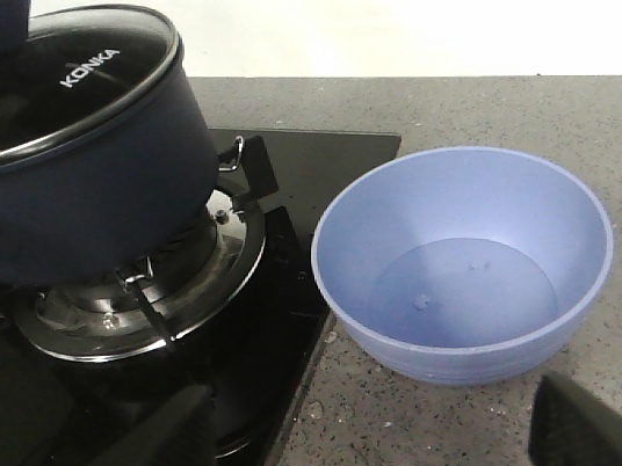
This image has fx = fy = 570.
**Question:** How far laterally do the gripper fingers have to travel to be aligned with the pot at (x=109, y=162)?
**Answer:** left: 127 mm

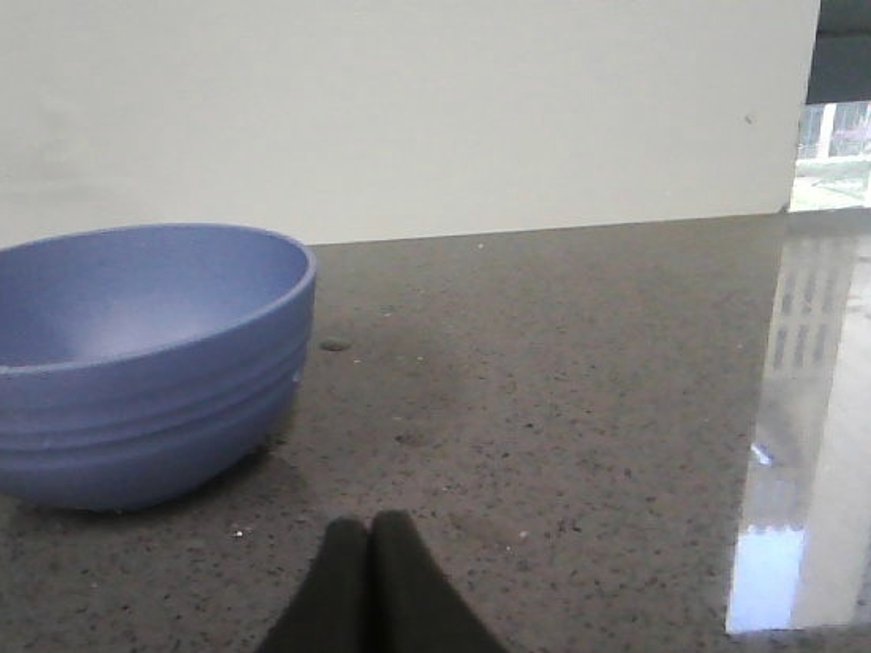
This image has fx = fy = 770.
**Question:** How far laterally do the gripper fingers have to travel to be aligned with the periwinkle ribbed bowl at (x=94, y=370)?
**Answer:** left: 73 mm

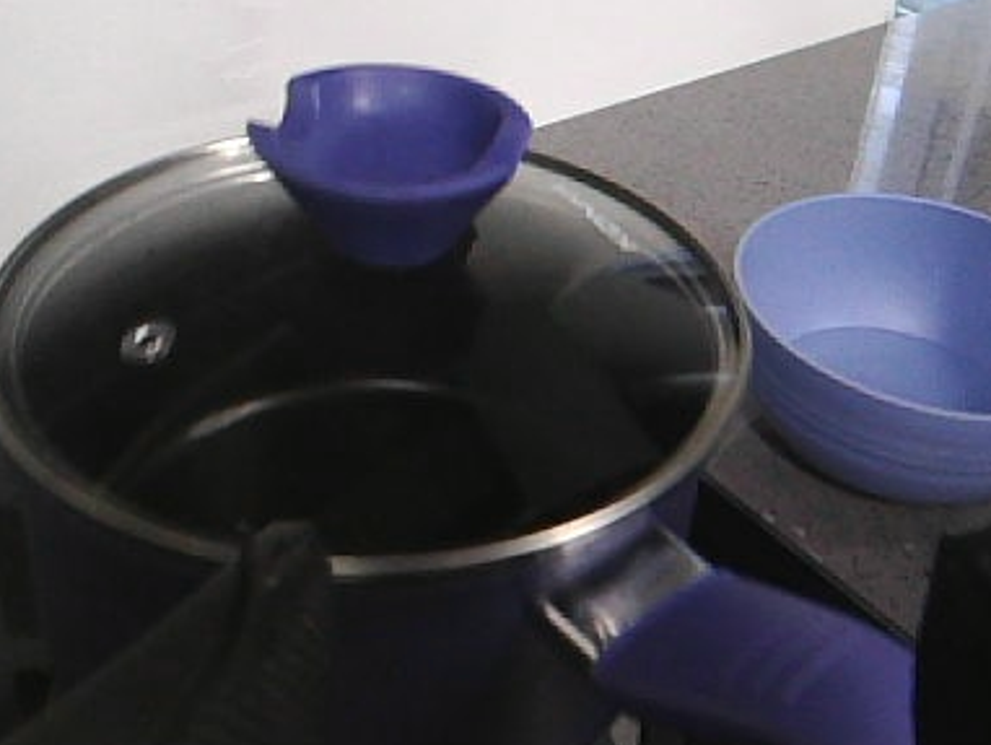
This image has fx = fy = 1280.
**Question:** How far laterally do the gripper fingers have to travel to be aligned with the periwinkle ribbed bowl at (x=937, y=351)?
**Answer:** right: 132 mm

